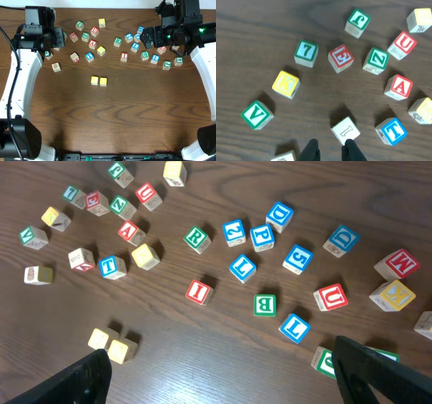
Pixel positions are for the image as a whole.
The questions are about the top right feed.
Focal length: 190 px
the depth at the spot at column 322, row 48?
Estimated at 0.332 m.
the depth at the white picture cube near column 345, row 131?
Estimated at 0.272 m.
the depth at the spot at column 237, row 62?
Estimated at 0.318 m.
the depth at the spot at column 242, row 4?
Estimated at 0.344 m.
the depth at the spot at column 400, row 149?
Estimated at 0.299 m.
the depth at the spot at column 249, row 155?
Estimated at 0.286 m.
